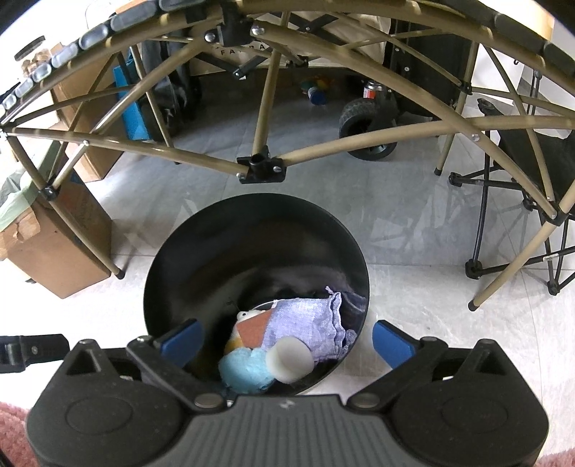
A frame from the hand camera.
Find the depth of the black round bin near (201, 259).
(A) 25.6 inches (B) 18.1 inches (C) 12.8 inches
Answer: C
Find the depth of the lavender cloth near (306, 320).
(A) 15.2 inches (B) 59.1 inches (C) 30.0 inches
Answer: A
Find the depth of the spot at (87, 206).
(A) 21.4 inches (B) 34.3 inches
Answer: A
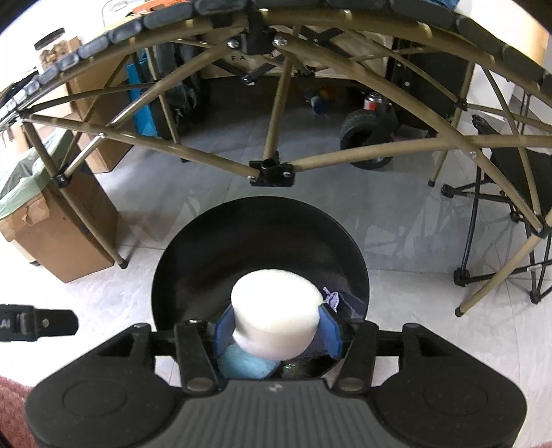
Find the depth of the white foam puck near (276, 310).
(A) 10.6 inches (B) 5.2 inches
Answer: B
Find the depth of the spot at (210, 274).
(A) 9.6 inches (B) 6.6 inches (C) 13.9 inches (D) 20.3 inches
Answer: C
Find the depth of the spot at (224, 179).
(A) 42.3 inches (B) 29.2 inches
Answer: B
